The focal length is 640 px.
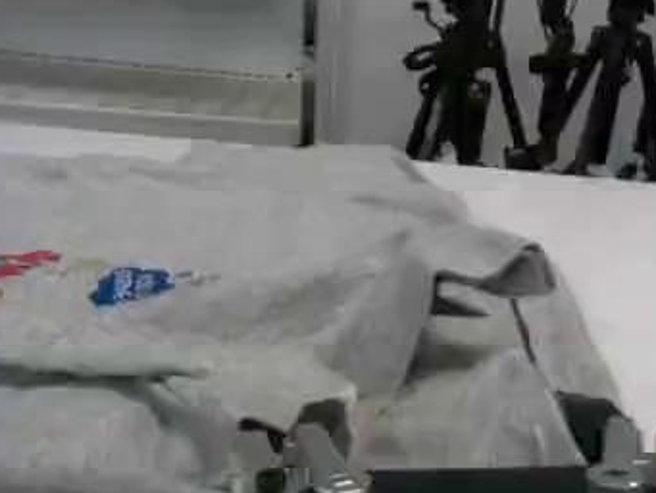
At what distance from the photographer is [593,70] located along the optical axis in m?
1.047

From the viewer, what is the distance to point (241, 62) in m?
1.296

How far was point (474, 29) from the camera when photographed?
93.0 centimetres

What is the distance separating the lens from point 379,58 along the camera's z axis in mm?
1431

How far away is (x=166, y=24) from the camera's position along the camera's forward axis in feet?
4.209

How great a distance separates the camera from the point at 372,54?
143.2 centimetres

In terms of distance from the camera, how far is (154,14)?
1278mm
